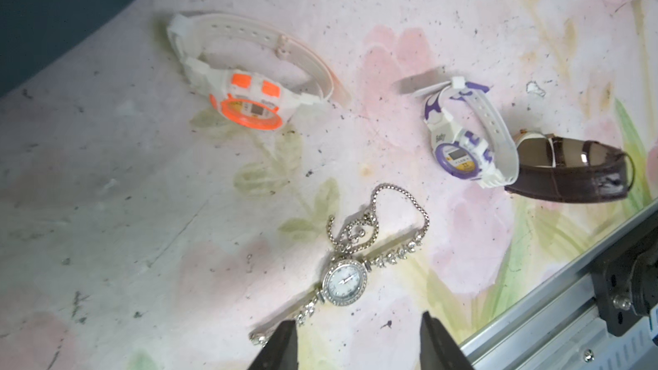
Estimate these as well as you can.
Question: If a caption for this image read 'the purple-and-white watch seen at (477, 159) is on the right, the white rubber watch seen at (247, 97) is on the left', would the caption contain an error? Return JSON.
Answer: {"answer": "no"}

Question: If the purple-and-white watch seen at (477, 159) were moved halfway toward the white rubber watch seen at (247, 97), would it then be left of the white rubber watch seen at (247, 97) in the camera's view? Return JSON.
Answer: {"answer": "no"}

